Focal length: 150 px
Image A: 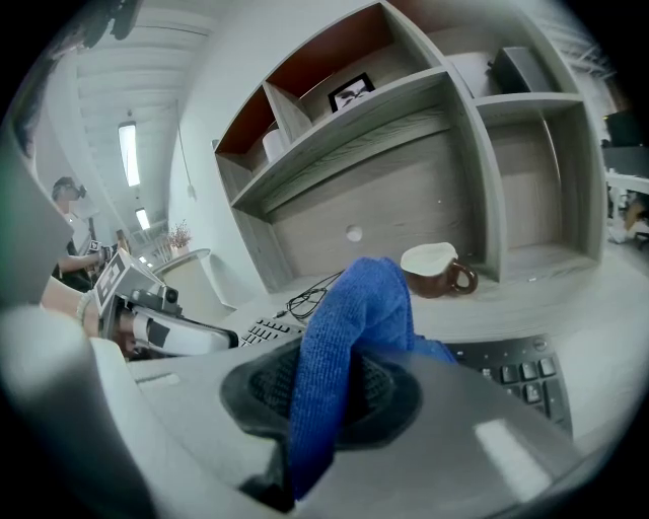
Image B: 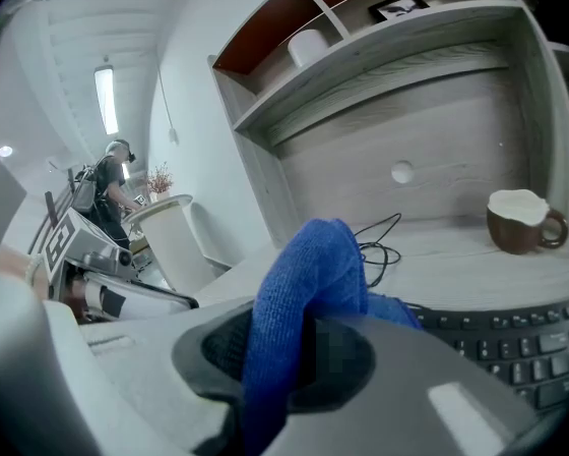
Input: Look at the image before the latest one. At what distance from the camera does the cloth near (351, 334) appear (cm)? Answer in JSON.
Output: {"result_cm": 8.0}
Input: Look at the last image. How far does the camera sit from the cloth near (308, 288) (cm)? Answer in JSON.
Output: {"result_cm": 8.5}
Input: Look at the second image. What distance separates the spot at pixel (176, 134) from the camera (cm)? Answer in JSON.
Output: {"result_cm": 99.7}
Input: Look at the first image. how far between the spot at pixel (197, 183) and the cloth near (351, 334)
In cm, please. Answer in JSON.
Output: {"result_cm": 156.5}
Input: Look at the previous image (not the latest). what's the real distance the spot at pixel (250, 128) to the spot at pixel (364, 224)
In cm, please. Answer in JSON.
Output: {"result_cm": 47.7}
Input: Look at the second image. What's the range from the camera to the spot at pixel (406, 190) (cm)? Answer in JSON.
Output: {"result_cm": 28.5}
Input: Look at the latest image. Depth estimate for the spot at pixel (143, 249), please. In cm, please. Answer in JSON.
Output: {"result_cm": 116.2}
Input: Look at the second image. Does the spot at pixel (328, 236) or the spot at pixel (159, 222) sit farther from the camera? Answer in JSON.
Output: {"result": "spot at pixel (159, 222)"}
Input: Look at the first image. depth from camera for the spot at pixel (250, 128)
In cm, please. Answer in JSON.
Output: {"result_cm": 37.3}
